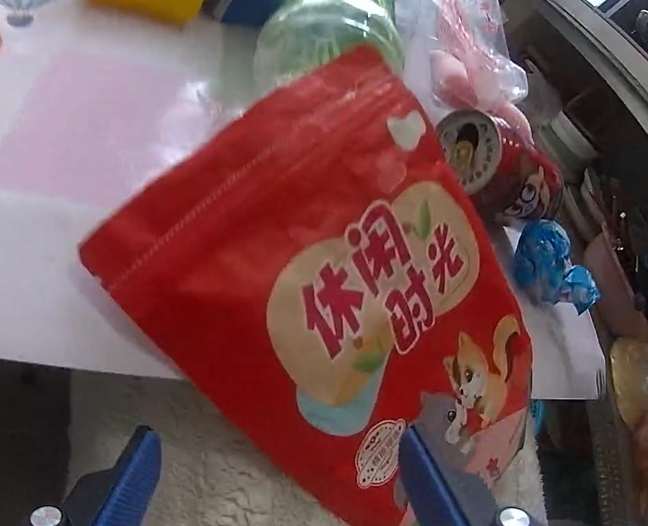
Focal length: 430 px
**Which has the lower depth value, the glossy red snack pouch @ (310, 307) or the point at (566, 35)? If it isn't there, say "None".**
the glossy red snack pouch @ (310, 307)

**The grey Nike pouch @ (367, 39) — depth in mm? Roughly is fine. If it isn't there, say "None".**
None

